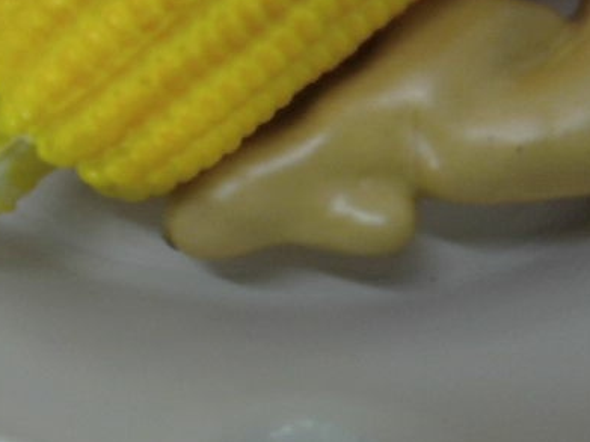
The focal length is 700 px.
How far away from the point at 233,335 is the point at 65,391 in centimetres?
3.6

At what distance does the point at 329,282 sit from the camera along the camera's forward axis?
0.16 m

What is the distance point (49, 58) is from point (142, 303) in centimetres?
5.7

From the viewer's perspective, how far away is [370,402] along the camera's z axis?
13.0 cm

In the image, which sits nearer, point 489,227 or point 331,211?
point 331,211

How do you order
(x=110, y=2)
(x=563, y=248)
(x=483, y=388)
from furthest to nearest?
1. (x=563, y=248)
2. (x=483, y=388)
3. (x=110, y=2)

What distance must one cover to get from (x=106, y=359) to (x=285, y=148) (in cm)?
5.2

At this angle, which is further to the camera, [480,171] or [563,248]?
[563,248]

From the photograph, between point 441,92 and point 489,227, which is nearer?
point 441,92

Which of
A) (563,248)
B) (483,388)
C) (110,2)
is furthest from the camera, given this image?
(563,248)

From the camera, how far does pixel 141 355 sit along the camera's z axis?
13.4 cm

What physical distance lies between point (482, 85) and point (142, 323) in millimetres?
79

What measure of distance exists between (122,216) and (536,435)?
9.6 centimetres

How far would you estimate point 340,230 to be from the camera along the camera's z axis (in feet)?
0.43

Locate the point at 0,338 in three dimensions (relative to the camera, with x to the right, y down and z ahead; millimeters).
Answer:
(-54, 21, 124)

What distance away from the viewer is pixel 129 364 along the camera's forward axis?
131 millimetres

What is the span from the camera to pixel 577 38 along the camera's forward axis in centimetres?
12.9

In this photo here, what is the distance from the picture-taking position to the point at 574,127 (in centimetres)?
12.4

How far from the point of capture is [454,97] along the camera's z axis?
0.12 m

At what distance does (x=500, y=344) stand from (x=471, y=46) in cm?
5.6

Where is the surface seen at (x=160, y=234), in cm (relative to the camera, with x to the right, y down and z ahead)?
(-3.1, 0.3, 16.0)

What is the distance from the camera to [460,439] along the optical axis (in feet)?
0.40

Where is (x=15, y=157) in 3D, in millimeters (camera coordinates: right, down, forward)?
(-48, -11, 118)
